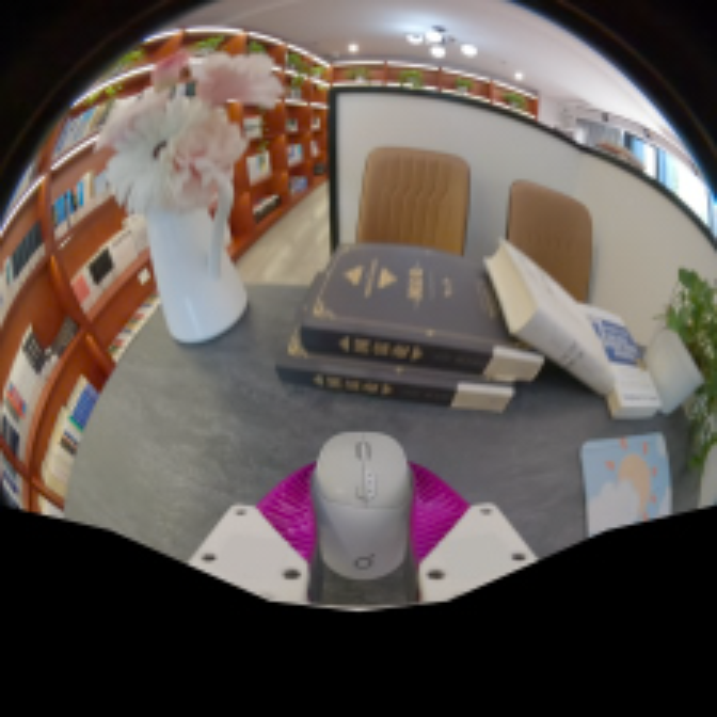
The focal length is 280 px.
- I'd like the distance from the camera to pixel (x=228, y=331). Report lengths in millimetres.
- 337 millimetres.
- Find the table. Give the pixel, then the depth in millimetres.
- (x=193, y=433), 240 millimetres
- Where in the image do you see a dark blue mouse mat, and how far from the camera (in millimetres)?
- This image doesn't seem to have a dark blue mouse mat in it.
- Where in the image do you see any stacked books, and how far from the camera (in millimetres)?
- (x=411, y=328), 247 millimetres
